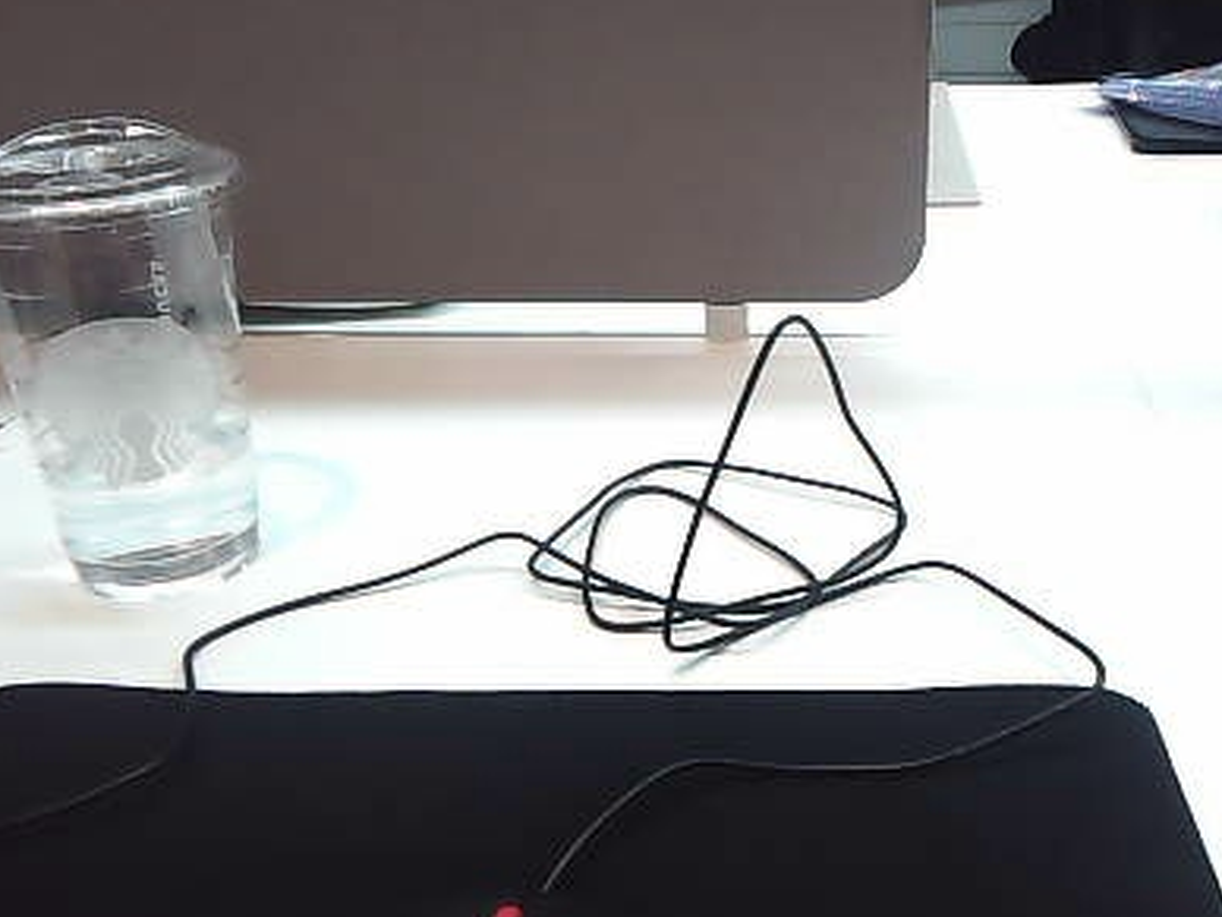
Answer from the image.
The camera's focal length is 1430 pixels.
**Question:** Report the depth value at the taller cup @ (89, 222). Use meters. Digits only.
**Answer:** 0.443

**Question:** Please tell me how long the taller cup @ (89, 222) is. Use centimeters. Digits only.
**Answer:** 16.5

